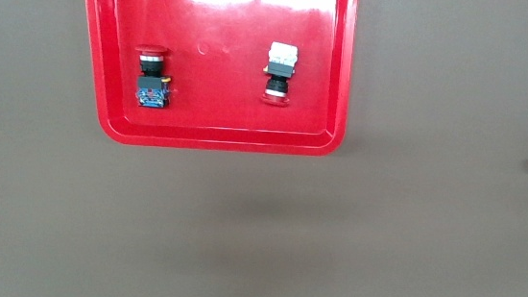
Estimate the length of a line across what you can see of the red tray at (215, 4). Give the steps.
Real size ≈ 33.1 cm
Edge pixels: (91, 50), (351, 50)
Size in pixels = 351 − 91 = 260 px
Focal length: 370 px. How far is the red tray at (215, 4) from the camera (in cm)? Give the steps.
Depth = focal length × real size ÷ size in pixels = 370 × 33.1 ÷ 260 = 47.1 cm
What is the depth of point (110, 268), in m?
0.601
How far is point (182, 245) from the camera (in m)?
0.589
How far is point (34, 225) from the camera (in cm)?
57.5
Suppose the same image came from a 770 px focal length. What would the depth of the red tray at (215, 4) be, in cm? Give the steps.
Depth = focal length × real size ÷ size in pixels = 770 × 33.1 ÷ 260 = 98.0 cm
